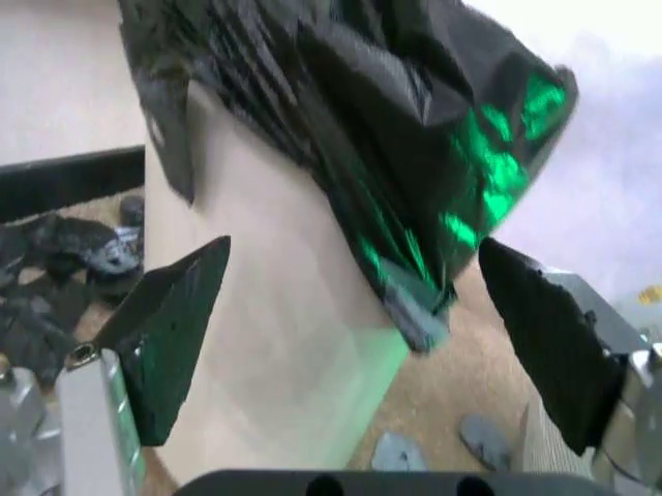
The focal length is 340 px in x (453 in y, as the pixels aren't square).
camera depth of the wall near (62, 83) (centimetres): 38.0
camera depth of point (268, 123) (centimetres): 13.9
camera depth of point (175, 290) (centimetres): 9.1
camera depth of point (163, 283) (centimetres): 9.2
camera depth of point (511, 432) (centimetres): 43.7
